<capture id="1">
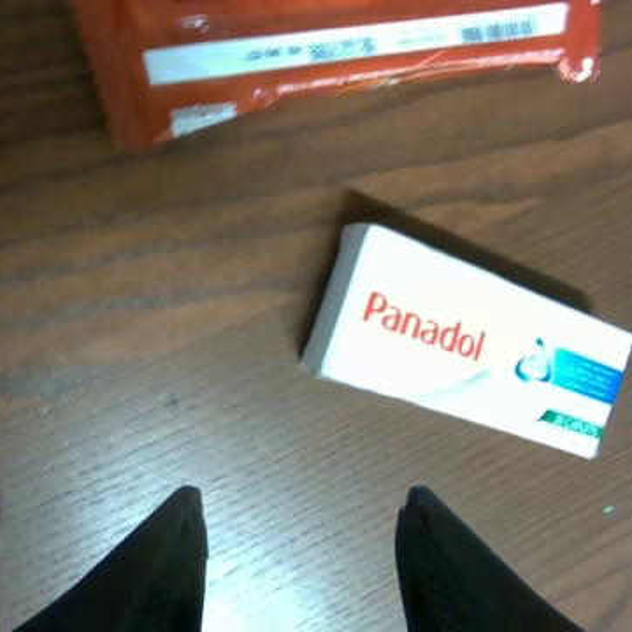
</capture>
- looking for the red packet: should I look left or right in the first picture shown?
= left
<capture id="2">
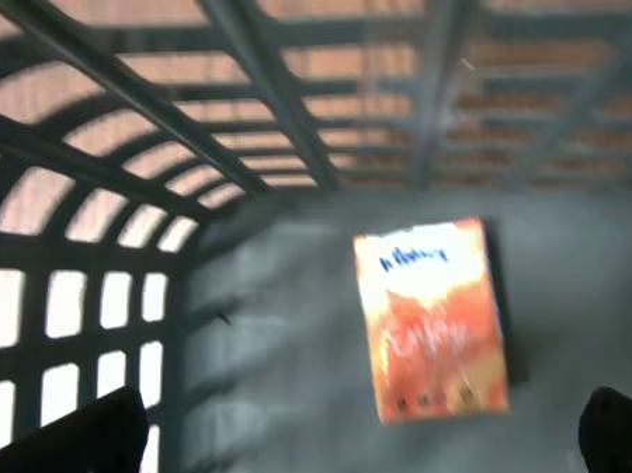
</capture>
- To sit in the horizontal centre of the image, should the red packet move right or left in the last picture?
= left
